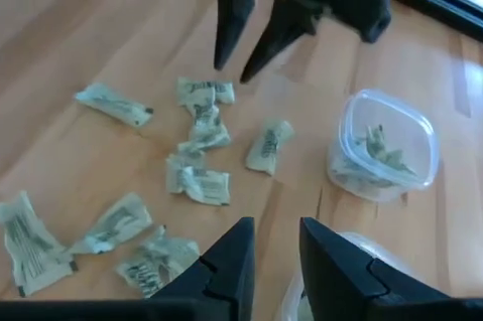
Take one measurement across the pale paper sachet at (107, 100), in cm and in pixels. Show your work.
Real size ≈ 5.9 cm
Edge pixels: (85, 90), (148, 121)
Size in pixels = √((148 - 85)² + (121 - 90)²) = 70 px
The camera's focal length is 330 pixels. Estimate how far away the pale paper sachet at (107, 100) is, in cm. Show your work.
Depth = focal length × real size / size in pixels = 330 × 5.9 / 70 = 27.8 cm
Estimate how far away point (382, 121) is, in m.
0.31
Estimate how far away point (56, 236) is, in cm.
21.2
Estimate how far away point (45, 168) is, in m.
0.23
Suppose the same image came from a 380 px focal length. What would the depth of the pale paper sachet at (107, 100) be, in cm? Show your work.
Depth = focal length × real size / size in pixels = 380 × 5.9 / 70 = 32.0 cm
